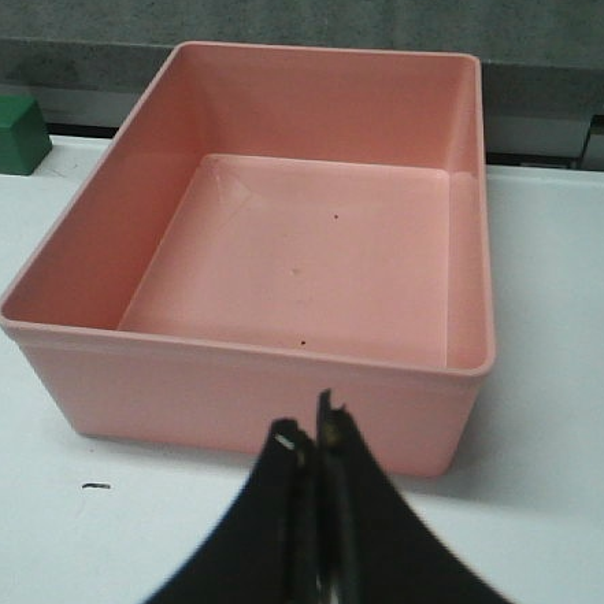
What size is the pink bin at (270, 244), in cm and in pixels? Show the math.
Actual size ≈ 23.6 cm
Opposite edges: (40, 246), (487, 266)
Size in the image = √((487 − 40)² + (266 − 246)²) = 447 px
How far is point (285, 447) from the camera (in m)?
0.100
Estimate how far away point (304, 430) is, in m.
0.106
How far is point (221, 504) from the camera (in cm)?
36.1
